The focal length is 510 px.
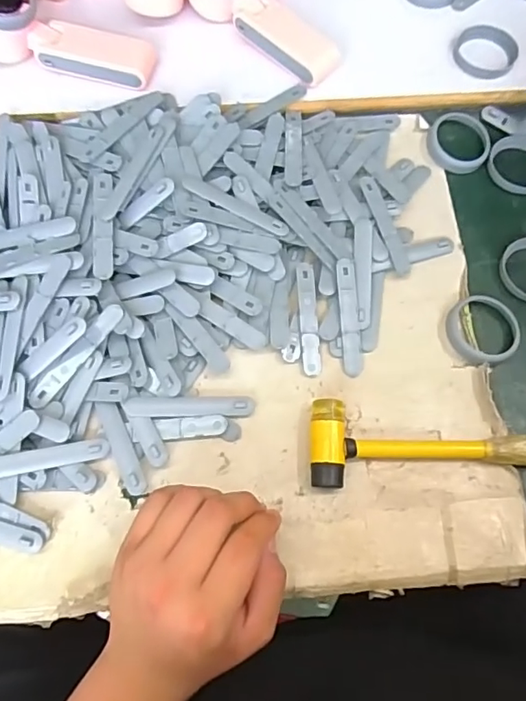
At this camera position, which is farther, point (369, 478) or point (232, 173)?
point (232, 173)

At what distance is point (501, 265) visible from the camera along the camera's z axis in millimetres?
440

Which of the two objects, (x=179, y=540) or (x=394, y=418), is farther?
(x=394, y=418)

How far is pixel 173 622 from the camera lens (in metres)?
0.28

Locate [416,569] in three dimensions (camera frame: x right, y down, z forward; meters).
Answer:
(0.106, 0.152, 0.356)

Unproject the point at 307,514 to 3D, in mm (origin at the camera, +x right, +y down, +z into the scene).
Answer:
(32, 118, 370)

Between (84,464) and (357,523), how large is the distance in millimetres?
202

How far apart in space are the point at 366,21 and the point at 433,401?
0.38m

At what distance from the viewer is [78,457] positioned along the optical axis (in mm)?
373

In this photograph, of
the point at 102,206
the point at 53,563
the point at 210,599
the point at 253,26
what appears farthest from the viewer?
the point at 253,26

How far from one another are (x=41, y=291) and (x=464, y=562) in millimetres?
364

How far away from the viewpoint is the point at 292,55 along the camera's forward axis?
46.9cm

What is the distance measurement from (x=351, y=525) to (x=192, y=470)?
0.396 ft

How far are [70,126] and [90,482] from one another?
296 mm

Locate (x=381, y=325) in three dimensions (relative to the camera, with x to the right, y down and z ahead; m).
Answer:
(0.097, -0.020, 0.422)

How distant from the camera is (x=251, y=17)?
47.5 centimetres

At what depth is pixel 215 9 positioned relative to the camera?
1.601ft

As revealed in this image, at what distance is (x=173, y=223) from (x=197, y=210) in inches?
0.87

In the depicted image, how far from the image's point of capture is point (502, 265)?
44.0 centimetres

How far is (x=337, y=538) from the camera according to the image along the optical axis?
36.1 centimetres

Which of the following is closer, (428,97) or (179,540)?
(179,540)

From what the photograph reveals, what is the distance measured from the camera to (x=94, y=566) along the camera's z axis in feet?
1.17

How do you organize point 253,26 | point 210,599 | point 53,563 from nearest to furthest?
point 210,599 → point 53,563 → point 253,26
